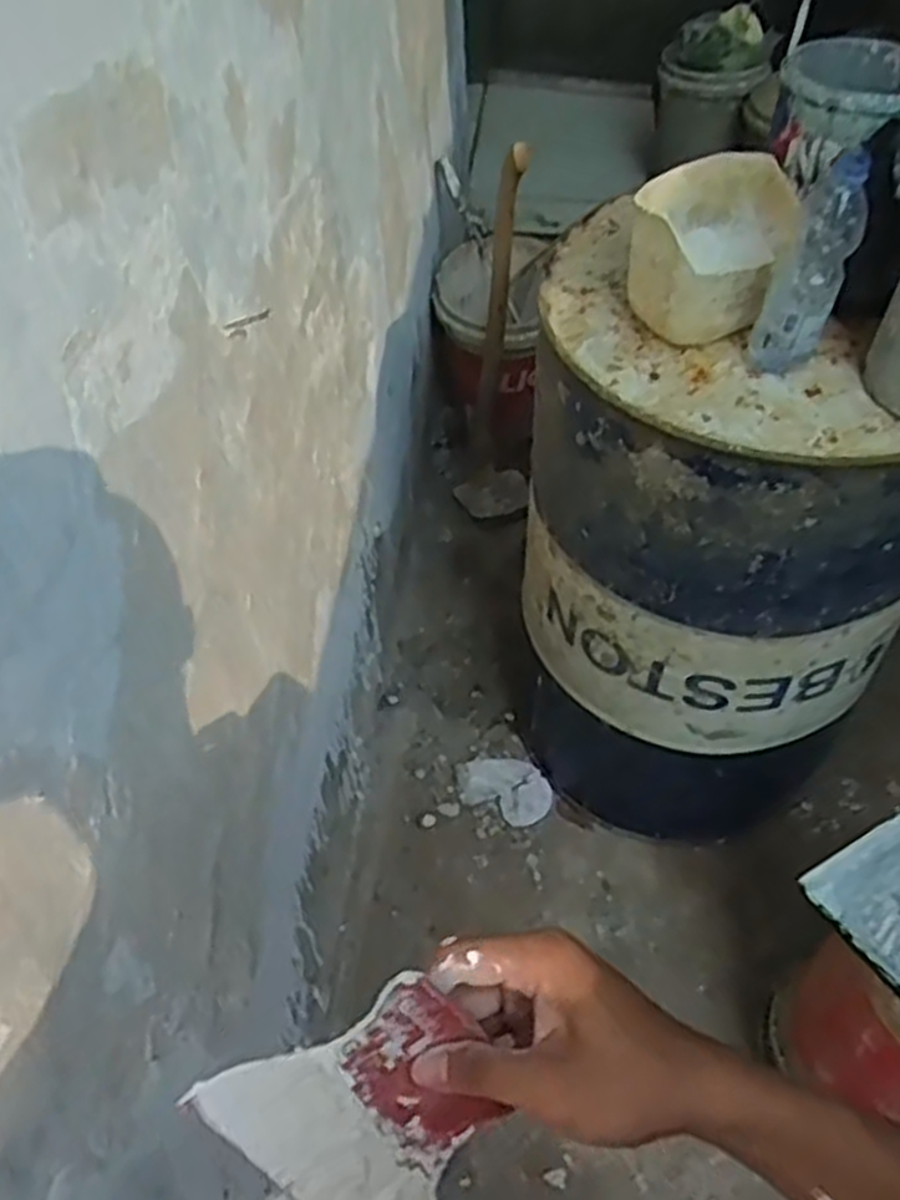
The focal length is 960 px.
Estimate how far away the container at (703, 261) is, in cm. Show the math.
Edge pixels: (715, 153), (715, 341)
Actual span ≈ 21.1 cm
Apparent span = 341 - 153 = 188 px
Depth = focal length · actual span / apparent span = 960 · 21.1 / 188 = 107.7 cm
